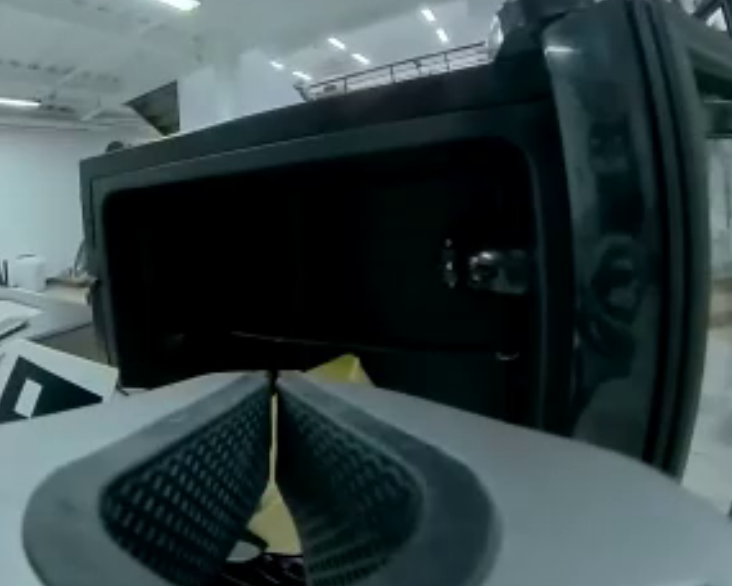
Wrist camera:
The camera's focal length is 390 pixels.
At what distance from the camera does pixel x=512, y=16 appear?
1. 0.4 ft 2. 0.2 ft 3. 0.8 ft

1.

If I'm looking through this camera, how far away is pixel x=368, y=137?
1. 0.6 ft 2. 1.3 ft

1.

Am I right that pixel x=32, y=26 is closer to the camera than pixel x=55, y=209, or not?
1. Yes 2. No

1.

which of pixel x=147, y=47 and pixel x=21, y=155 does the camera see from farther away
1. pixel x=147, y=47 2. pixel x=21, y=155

2.

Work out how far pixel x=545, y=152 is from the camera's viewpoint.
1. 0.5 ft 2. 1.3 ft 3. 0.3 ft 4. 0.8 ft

1.

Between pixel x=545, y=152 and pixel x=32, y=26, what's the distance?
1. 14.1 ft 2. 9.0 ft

1.

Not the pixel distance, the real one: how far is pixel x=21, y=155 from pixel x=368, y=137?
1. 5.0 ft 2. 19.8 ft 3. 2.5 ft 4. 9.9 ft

2.

